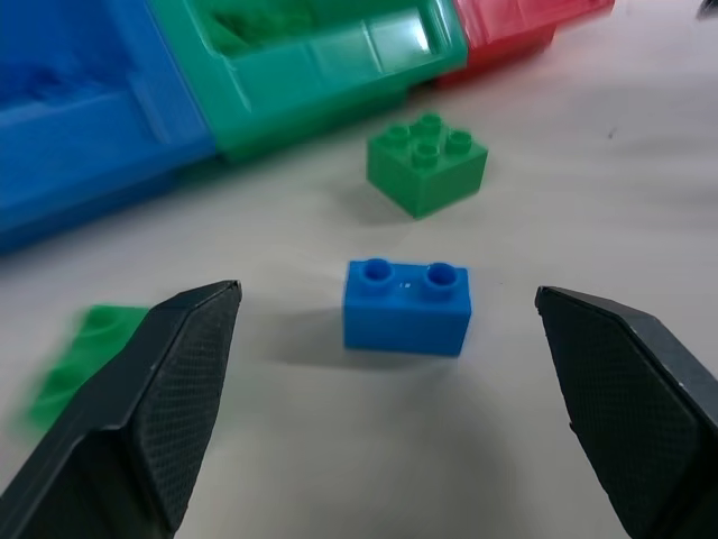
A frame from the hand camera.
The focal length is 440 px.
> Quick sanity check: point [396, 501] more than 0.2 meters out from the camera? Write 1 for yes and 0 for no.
0
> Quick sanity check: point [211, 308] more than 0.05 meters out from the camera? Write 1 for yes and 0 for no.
1
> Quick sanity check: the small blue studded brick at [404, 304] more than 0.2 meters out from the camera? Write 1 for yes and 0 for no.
0
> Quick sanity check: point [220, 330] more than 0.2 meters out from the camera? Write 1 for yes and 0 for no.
0
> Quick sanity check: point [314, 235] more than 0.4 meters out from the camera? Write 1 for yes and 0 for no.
0
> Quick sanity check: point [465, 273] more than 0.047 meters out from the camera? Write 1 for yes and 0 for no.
1
